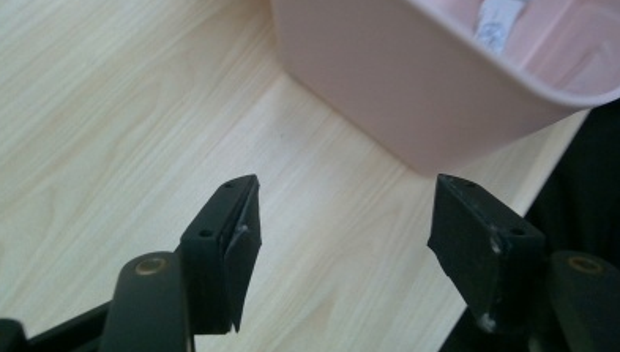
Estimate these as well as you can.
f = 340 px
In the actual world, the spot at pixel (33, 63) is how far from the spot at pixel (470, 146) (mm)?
approximately 283 millimetres
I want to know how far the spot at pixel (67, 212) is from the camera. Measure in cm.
approximately 21.6 centimetres
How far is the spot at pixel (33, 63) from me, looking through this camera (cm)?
approximately 23.6 centimetres
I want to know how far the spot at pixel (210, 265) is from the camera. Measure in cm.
approximately 7.1 centimetres
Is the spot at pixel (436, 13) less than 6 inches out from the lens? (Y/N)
Y
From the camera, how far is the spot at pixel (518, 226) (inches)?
approximately 2.8 inches
